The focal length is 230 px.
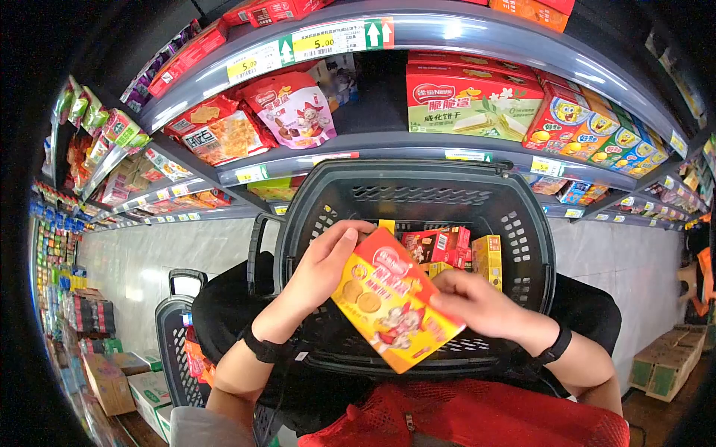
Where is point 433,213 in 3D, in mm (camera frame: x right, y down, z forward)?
(147, -71, 607)

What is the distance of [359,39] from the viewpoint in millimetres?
159

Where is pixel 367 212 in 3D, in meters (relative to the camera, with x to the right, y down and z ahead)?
(-0.031, -0.074, 0.611)

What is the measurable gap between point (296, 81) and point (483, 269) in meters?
0.542

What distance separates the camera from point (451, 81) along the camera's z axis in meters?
0.271

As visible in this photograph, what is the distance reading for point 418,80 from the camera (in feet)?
0.922

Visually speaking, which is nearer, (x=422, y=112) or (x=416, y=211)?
(x=422, y=112)

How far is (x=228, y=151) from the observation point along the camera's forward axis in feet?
1.346

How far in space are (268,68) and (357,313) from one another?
29.4 cm

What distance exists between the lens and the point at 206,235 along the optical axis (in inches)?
36.28

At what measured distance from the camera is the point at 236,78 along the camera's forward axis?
182 mm

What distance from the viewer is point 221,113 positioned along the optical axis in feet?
0.972

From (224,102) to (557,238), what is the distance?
1.094 m

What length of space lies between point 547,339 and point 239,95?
56.5cm

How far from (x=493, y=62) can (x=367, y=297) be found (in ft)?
1.371

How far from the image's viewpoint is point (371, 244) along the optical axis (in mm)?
243

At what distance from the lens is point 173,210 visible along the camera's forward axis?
0.794 metres

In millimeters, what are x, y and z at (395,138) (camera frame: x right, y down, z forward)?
(30, -192, 405)

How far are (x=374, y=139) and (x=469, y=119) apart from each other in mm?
182
